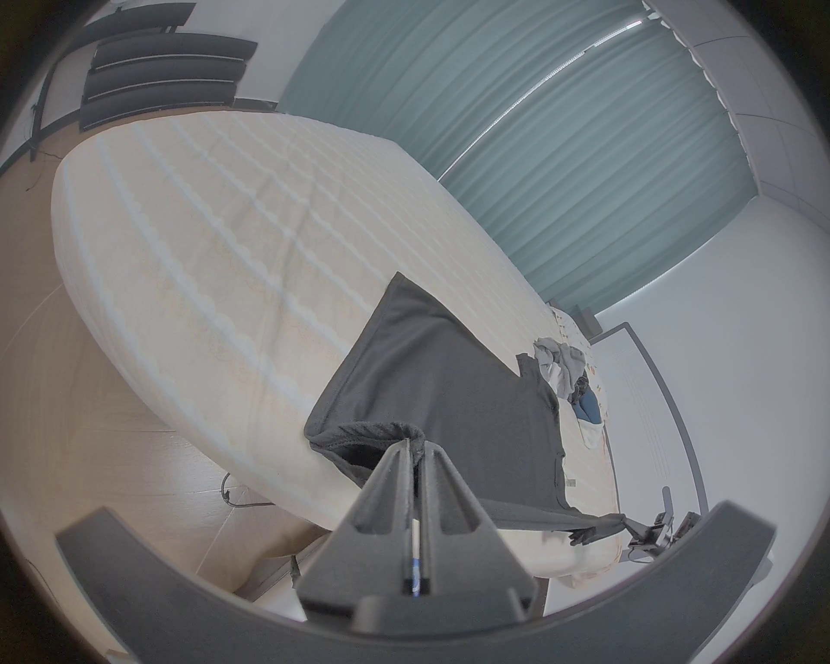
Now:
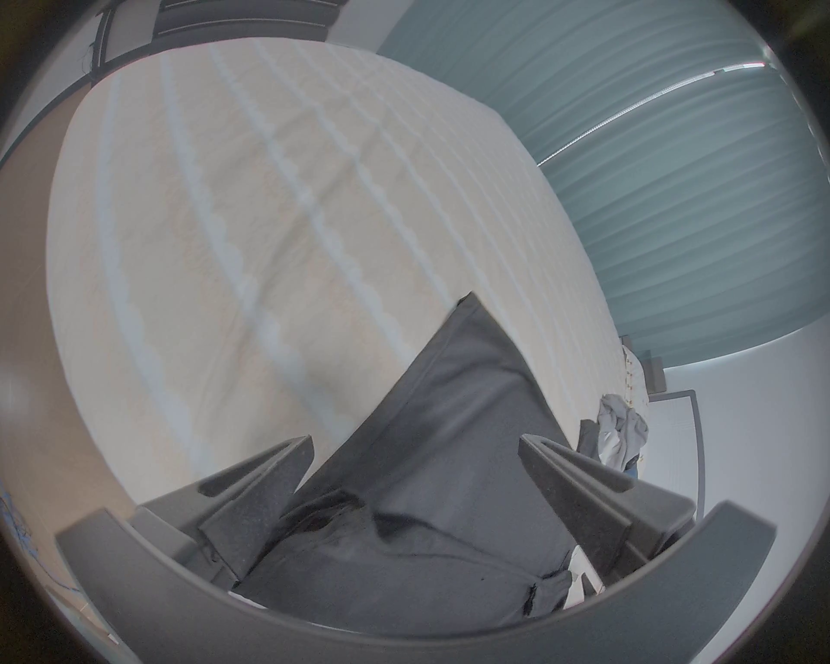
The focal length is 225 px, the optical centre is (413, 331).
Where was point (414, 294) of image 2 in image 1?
[363, 278]
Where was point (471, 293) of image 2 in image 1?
[397, 273]
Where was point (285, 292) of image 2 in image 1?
[294, 281]
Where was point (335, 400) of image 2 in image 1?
[335, 333]
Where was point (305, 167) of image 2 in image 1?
[281, 215]
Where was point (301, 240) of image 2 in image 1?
[294, 255]
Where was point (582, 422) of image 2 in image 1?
[518, 356]
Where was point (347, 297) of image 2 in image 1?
[327, 282]
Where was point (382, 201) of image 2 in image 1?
[330, 230]
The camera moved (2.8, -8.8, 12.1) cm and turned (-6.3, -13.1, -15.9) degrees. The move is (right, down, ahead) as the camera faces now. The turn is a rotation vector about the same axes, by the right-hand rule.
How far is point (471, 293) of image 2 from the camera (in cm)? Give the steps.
Same point in image 1: (397, 273)
Lens distortion: small
With the camera's turn undone = (397, 273) rotated by (6.3, 13.1, 15.9) degrees = (470, 250)
Parallax in y = 250 - 293 = -43 px
Pixels from centre = 250 - 331 = -81 px
Depth = (focal length × move down - pixels from centre × move ahead) / parallax = (225 × (-8.8) - (-81) × 12.1) / (-43) = (-1980 - (-980.1)) / (-43) = -999.9 / (-43) = 23.3 cm
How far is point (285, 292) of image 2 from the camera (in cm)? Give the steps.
Same point in image 1: (294, 281)
Lens distortion: too large to triangulate
Depth by eye ≈ 13.8 cm
